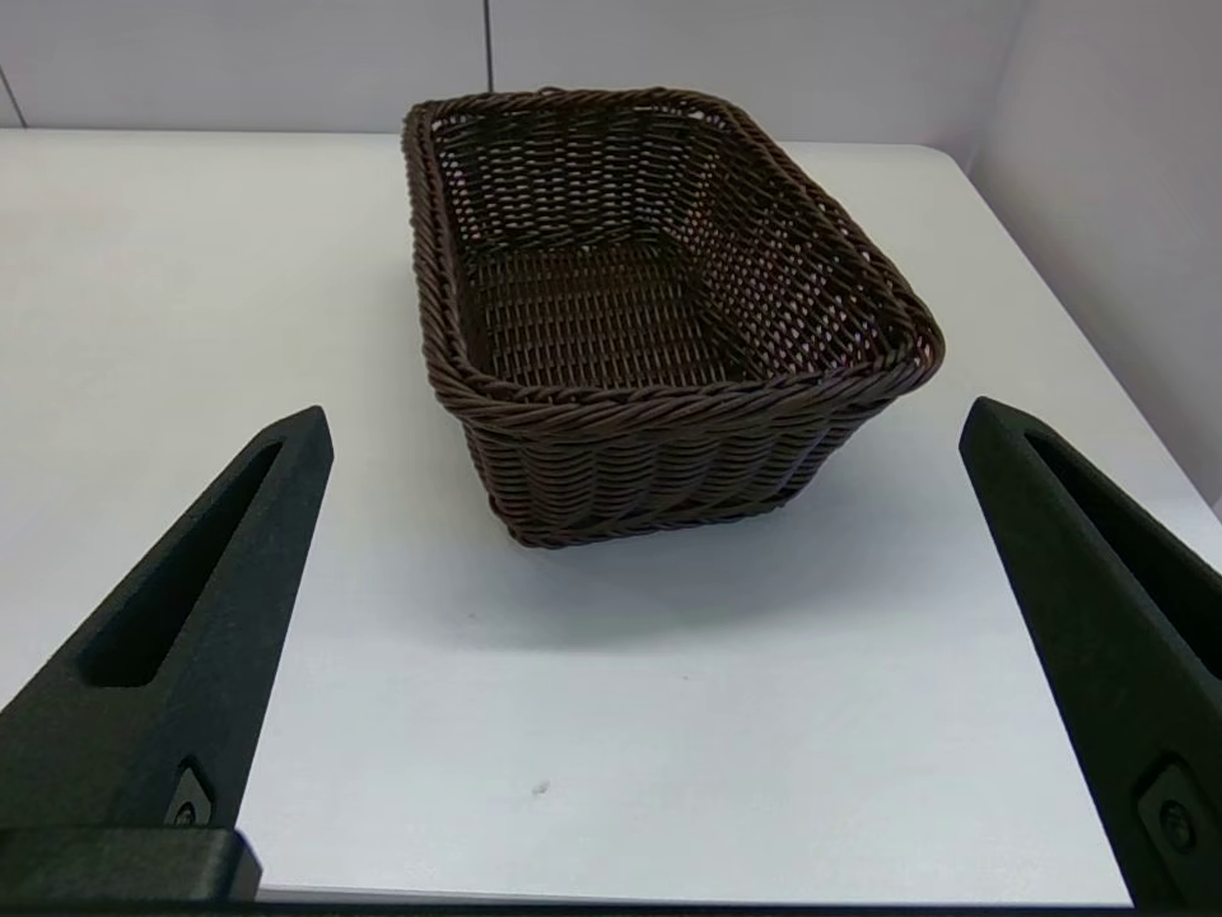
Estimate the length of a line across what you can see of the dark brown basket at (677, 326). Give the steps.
Real span ≈ 21.4 cm
Edge pixels: (423, 333), (893, 268)
Span in the image = sqrt((893 - 423)^2 + (333 - 268)^2) = 474 px
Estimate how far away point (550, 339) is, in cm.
48.8
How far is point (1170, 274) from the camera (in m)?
0.501
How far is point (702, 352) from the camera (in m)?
0.484
